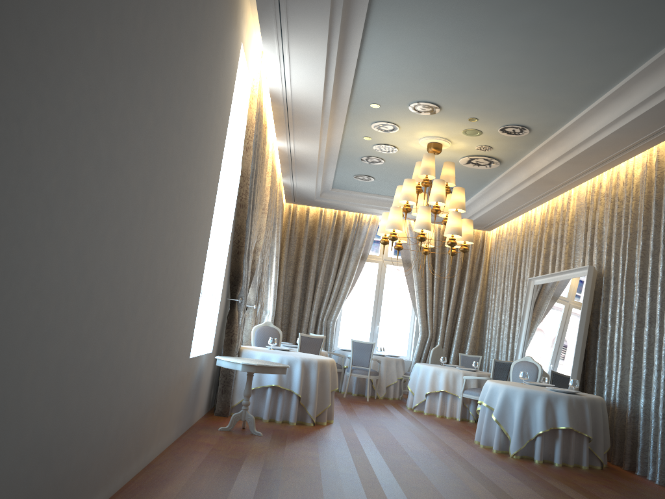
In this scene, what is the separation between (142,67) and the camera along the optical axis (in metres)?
3.11

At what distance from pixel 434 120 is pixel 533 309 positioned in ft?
13.4

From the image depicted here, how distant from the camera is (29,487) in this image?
243 cm

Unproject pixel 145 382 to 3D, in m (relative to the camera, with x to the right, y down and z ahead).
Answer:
(-1.32, 0.94, 4.06)

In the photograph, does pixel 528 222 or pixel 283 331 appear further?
pixel 283 331

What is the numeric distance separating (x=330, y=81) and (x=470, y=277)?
8021 mm

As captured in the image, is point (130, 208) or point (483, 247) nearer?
point (130, 208)

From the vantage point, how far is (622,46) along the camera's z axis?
565 cm

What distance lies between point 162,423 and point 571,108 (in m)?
5.94

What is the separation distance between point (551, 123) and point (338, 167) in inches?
174

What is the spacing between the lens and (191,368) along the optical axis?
573 centimetres

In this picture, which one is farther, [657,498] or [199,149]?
[657,498]

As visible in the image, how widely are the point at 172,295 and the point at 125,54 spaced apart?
2148 millimetres

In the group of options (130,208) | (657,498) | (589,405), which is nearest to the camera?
(130,208)

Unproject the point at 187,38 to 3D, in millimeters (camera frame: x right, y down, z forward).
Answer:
(-987, -1437, 3915)

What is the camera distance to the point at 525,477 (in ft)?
19.3

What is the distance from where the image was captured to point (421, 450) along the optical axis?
6.59 metres

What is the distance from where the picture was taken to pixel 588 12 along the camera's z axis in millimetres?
5171

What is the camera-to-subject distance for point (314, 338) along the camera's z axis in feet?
30.7

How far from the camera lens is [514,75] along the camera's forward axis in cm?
651

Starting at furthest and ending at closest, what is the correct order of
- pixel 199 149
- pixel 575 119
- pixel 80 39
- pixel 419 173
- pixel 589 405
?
1. pixel 419 173
2. pixel 575 119
3. pixel 589 405
4. pixel 199 149
5. pixel 80 39

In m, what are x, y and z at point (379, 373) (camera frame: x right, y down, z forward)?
(0.93, 2.46, 11.40)

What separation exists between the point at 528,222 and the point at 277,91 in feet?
21.8
